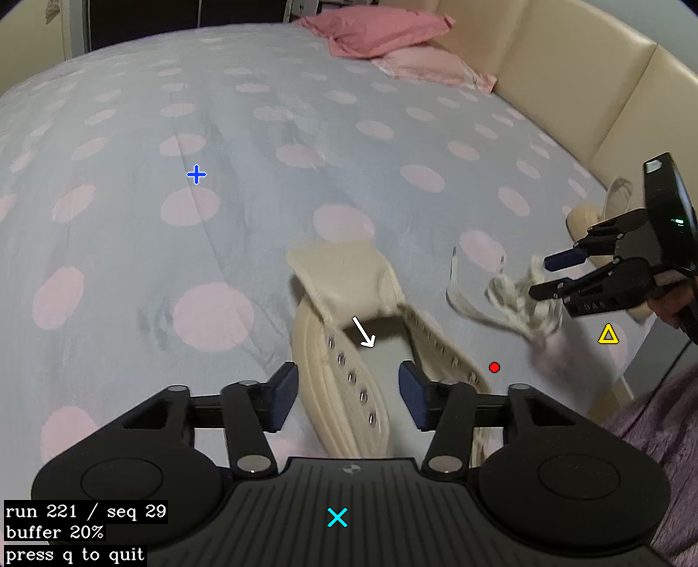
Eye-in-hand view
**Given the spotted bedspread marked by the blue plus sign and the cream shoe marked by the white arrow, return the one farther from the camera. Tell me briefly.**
I think the spotted bedspread.

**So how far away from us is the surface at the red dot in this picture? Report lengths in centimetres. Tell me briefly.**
Close to 30.7 cm.

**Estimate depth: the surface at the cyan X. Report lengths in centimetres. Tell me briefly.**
Roughly 4.4 cm from the viewpoint.

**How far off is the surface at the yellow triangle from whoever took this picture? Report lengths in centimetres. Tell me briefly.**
Looks like 38.1 cm.

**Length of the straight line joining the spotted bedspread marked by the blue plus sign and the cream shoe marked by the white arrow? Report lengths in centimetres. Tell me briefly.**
Approximately 31.7 cm.

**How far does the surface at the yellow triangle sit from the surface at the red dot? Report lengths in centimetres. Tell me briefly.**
It's about 26.0 cm.

